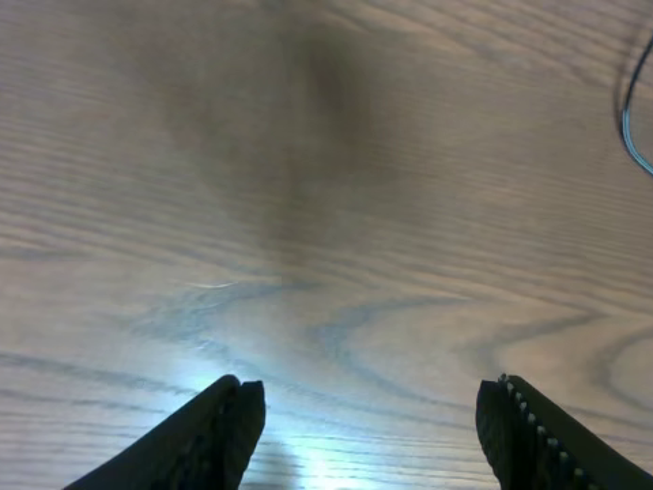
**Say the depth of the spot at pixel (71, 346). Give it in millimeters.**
278 millimeters

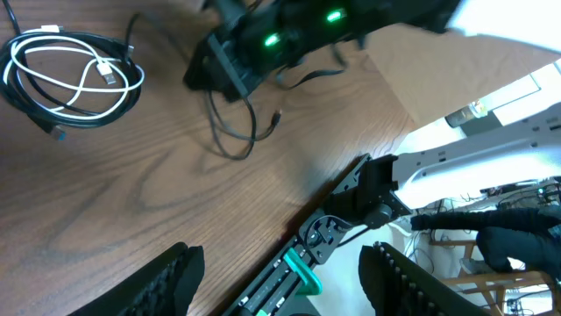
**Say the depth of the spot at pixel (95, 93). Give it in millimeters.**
362 millimeters

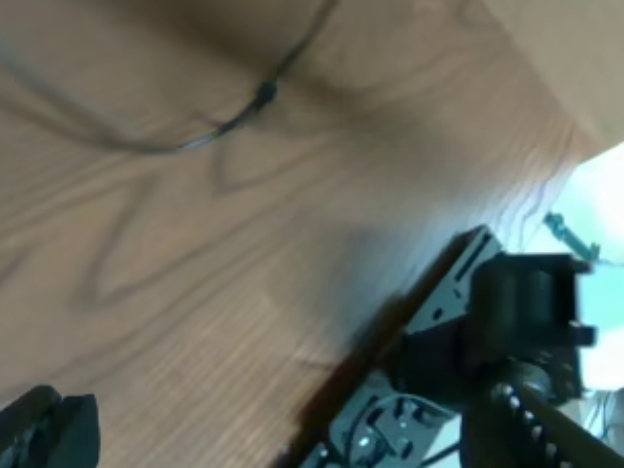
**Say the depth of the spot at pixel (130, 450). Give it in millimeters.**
384 millimeters

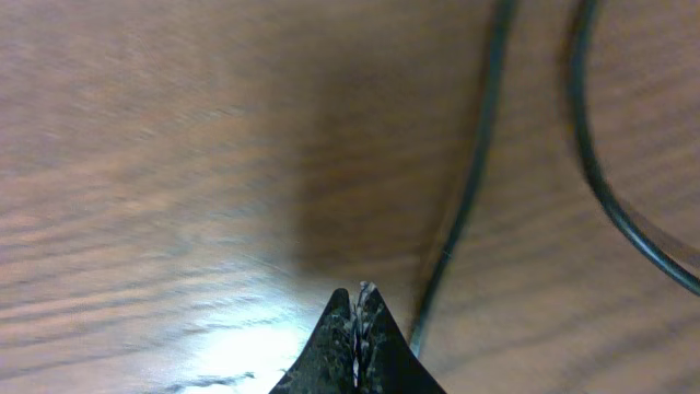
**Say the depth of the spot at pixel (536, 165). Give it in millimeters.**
124 millimeters

